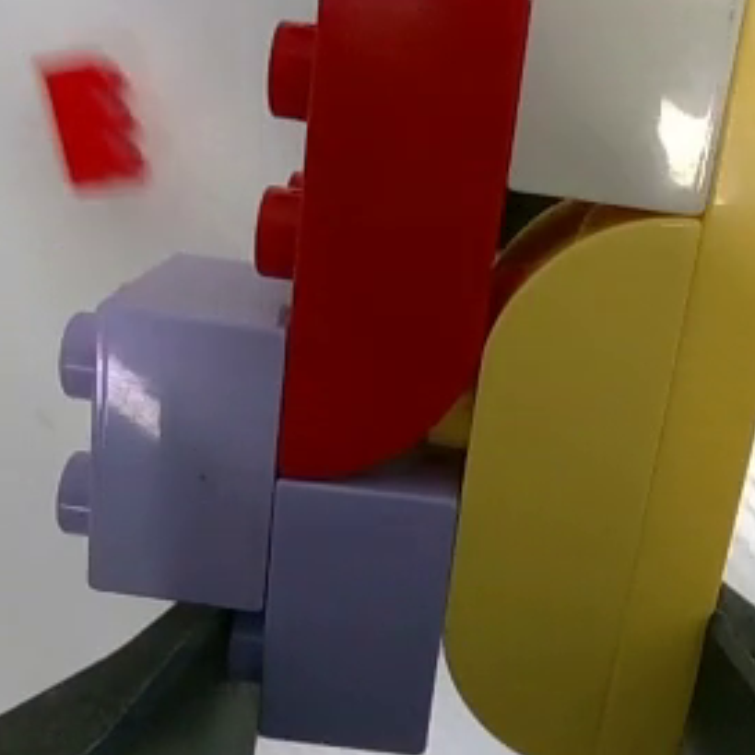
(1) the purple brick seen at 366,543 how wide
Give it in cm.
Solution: 1.9 cm
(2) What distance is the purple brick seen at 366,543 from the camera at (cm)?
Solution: 11.4 cm
